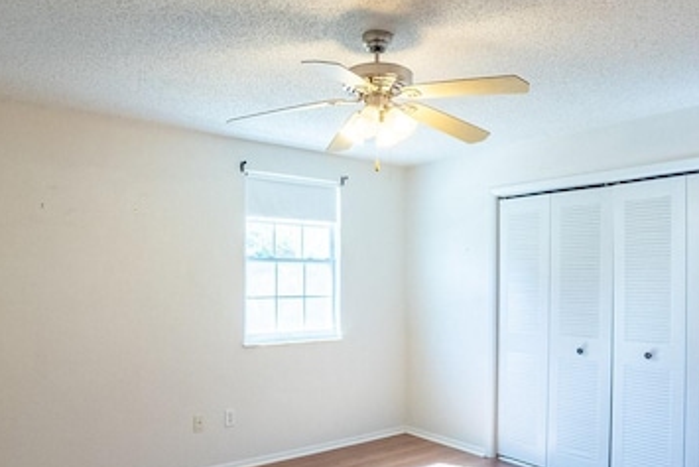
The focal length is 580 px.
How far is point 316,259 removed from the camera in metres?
4.78

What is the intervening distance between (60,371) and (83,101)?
1.64 meters

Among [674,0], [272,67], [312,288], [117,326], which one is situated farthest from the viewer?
[312,288]

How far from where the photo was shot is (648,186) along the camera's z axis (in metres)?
3.78

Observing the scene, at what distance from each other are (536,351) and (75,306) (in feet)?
10.6

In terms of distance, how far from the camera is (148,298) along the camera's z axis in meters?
3.82

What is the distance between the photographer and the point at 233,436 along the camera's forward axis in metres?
4.11

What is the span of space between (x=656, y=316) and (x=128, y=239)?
3.41m

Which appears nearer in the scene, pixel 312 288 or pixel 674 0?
pixel 674 0

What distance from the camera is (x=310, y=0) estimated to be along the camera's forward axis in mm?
2257

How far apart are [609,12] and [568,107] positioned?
1.25m

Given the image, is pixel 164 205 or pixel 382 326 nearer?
pixel 164 205

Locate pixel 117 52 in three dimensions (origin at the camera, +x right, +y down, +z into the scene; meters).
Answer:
(-1.08, -0.83, 2.71)

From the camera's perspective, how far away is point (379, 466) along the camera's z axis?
422cm

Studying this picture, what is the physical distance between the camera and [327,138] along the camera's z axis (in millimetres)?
4307

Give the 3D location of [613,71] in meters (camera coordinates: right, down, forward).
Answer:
(1.30, -0.78, 3.03)

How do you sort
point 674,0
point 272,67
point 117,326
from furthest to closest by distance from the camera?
point 117,326 → point 272,67 → point 674,0

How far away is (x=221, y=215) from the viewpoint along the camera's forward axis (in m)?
4.19

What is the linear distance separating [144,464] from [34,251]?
1.56m

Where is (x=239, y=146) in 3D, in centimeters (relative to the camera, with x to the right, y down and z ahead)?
(-83, -62, 432)

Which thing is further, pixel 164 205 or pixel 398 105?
pixel 164 205

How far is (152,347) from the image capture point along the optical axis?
3.80m

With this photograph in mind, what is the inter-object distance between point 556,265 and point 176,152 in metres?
2.81
